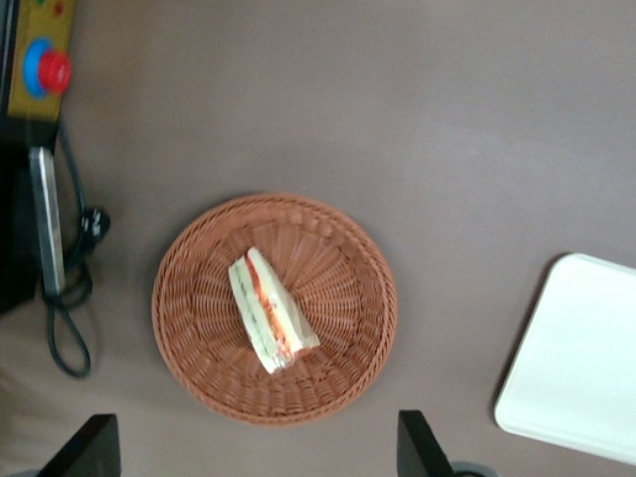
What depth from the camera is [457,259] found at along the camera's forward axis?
61.8 centimetres

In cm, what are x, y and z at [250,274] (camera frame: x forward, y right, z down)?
(56.4, -7.9, 4.3)

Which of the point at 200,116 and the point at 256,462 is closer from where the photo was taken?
the point at 200,116

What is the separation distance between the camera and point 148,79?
572 millimetres

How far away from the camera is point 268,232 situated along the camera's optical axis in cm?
59.4

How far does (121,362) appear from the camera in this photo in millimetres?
634

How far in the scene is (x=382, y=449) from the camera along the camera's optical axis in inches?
26.11

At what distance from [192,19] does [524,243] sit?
0.490 m

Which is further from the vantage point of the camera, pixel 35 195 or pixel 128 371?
pixel 128 371

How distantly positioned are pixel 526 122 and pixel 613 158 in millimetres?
122

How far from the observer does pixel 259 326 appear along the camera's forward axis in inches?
20.71

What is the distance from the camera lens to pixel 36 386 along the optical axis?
63.7 cm

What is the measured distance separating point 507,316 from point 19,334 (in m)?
0.648

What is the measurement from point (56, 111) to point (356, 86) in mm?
350

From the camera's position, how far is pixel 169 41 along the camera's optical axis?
566 millimetres

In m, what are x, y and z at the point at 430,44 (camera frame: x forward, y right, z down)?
(0.572, 0.133, -0.228)

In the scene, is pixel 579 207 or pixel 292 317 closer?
pixel 292 317

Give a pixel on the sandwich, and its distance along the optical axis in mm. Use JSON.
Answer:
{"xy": [270, 314], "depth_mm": 528}
